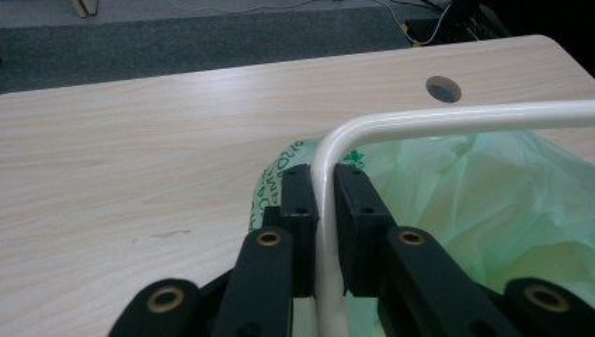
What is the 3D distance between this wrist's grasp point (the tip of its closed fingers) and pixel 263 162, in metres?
0.220

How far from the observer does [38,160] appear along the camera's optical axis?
30.3 centimetres

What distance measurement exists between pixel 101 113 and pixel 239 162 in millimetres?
168

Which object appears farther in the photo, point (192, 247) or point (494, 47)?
point (494, 47)

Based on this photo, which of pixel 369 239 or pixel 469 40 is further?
pixel 469 40

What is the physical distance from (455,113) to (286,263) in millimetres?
79

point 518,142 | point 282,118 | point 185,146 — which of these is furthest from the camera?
point 282,118

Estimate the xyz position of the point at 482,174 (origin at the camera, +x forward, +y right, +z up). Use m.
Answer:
(0.180, 0.110, -0.003)

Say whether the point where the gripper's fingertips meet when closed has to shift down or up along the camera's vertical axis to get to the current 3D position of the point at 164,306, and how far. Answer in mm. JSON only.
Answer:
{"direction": "down", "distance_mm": 17}

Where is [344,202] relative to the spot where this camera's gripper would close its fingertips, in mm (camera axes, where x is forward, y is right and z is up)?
(-31, 3, -2)

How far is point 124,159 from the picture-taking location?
1.030 ft

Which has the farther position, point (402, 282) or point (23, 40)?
point (23, 40)

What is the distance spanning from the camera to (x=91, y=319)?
24.1cm

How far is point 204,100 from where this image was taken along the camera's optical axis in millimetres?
363

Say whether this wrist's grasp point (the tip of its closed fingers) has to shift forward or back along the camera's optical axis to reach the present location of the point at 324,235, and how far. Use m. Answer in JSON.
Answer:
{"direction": "back", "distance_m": 0.026}

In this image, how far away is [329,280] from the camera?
0.082 m

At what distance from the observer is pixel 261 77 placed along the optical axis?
39.1cm

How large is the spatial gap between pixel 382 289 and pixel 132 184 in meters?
0.293

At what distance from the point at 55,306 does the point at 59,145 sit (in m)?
0.162

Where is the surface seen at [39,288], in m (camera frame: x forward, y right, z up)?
(0.248, -0.211, -0.098)

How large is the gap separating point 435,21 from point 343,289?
1.812m

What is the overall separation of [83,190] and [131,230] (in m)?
0.067

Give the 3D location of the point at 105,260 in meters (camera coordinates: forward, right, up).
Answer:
(0.263, -0.166, -0.080)

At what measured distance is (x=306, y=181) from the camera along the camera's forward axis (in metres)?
0.094

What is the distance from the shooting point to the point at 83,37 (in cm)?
128.8

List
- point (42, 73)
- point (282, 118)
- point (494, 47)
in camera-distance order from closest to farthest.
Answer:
point (282, 118), point (494, 47), point (42, 73)

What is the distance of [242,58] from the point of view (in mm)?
1322
